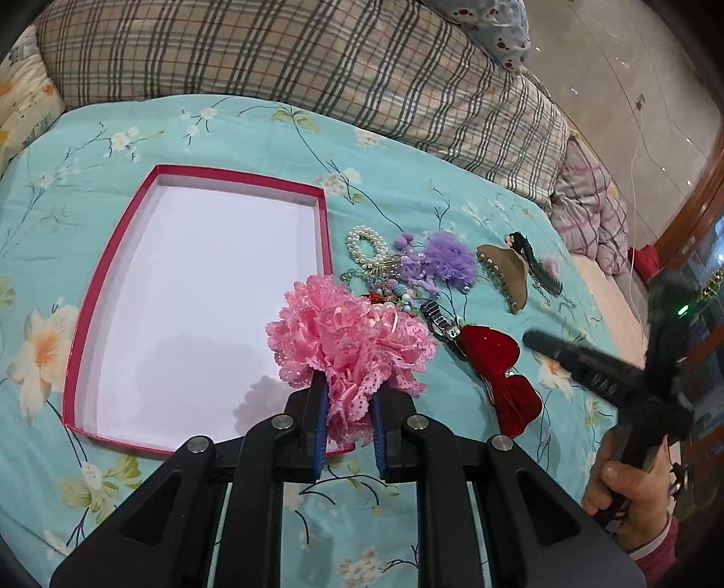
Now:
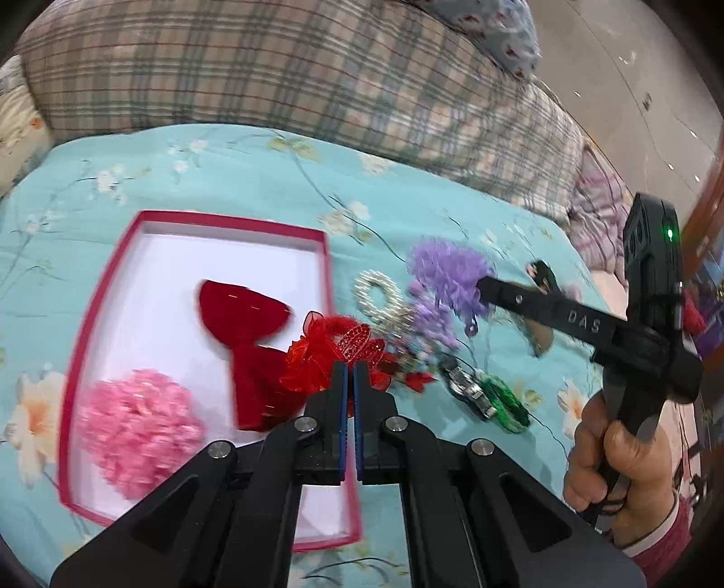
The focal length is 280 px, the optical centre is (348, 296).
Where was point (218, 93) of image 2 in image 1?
[228, 68]
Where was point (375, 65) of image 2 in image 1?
[373, 50]
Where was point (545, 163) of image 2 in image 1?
[530, 148]
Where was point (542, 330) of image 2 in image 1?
[517, 291]
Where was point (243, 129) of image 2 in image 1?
[250, 101]
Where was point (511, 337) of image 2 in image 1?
[488, 292]
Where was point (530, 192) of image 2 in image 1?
[512, 174]
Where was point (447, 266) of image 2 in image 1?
moved
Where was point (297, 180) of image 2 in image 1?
[298, 147]
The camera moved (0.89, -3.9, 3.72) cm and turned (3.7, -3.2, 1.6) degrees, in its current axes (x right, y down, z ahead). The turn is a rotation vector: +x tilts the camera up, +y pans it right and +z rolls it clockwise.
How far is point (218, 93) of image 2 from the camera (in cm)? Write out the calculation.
In image 1: (228, 68)
Lens distortion: too large to triangulate
Depth by eye ≈ 29.7 cm
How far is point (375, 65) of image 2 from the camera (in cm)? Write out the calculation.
In image 1: (373, 50)
Lens distortion: too large to triangulate
Depth by eye ≈ 32.9 cm
